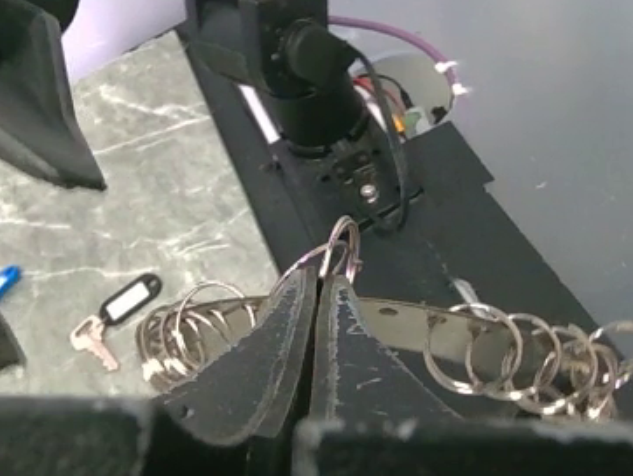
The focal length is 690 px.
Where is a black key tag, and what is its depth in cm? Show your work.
Position in the image: (118, 308)
Edge pixels: (102, 319), (159, 279)
Apparent size = sqrt((159 - 102)**2 + (319 - 279)**2) = 70 px
Actual size ~ 4.8 cm
Distance from the camera = focal length * actual size / apparent size = 690 * 4.8 / 70 = 47.3 cm
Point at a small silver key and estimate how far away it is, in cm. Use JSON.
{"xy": [86, 336], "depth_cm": 47.7}
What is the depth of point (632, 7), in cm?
51.9
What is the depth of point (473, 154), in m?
0.475
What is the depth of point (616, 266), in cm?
39.8
